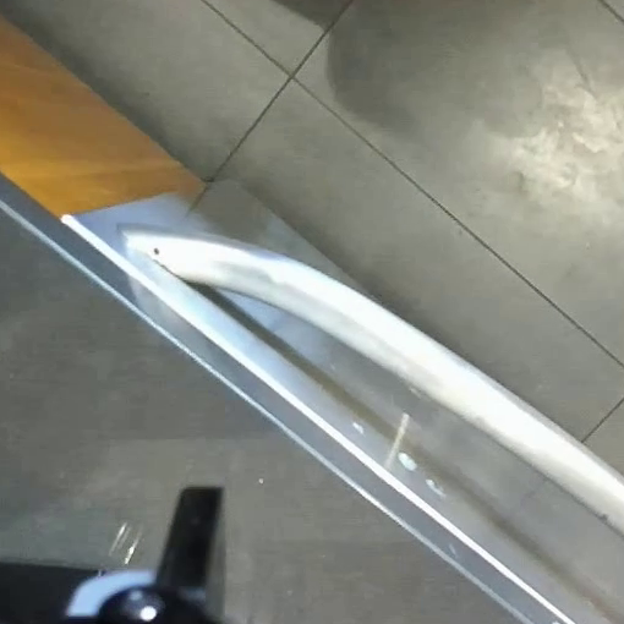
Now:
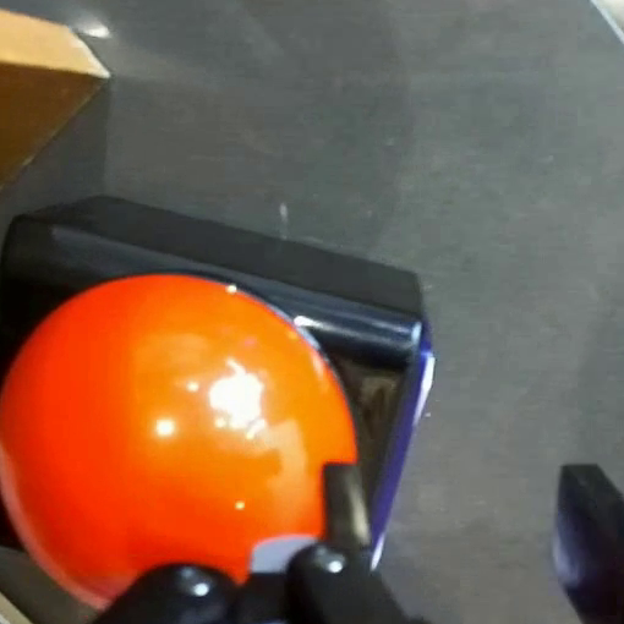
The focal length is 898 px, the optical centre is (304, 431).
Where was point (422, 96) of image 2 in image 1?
[79, 438]
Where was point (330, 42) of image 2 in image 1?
out of view
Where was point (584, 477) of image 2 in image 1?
moved
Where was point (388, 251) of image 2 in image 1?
[84, 553]
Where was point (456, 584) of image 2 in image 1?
out of view
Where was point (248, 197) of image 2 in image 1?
out of view
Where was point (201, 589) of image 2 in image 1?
on the gripper
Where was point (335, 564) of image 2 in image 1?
on the gripper
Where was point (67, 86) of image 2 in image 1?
out of view
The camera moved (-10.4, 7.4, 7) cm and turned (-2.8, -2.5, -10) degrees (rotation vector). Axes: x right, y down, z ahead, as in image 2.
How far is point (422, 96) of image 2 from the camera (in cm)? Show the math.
Match in image 1: (79, 438)
Lens distortion: small
With the camera's turn undone = (79, 438) rotated by (2.8, 2.5, 10) degrees = (126, 359)
Shift in x = 126 − 422 = -296 px
Pixels from centre = 126 − 304 = -178 px
Depth = (focal length × move right − pixels from centre × move ahead) ÷ shift = (898 × (-10.4) − (-178) × 7) ÷ (-296) = (-9339.2 − (-1246)) ÷ (-296) = -8093.2 ÷ (-296) = 27.3 cm
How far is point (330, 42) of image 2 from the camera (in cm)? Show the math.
Match in image 1: out of view, so can't triangulate
Estimated depth ≈ 26.9 cm
